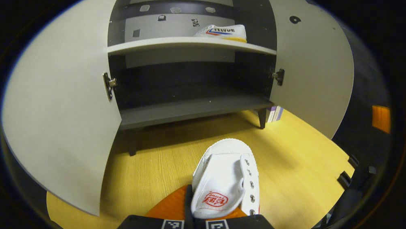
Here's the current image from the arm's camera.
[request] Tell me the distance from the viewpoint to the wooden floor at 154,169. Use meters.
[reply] About 0.284 meters.
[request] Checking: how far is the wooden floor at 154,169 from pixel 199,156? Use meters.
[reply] That's roughly 0.128 meters.
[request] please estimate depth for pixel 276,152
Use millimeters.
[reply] 346 millimeters, roughly.
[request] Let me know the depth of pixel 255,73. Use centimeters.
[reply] 44.2 centimeters or so.
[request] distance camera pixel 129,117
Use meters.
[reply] 0.281 meters or so.
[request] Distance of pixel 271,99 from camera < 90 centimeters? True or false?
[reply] True.
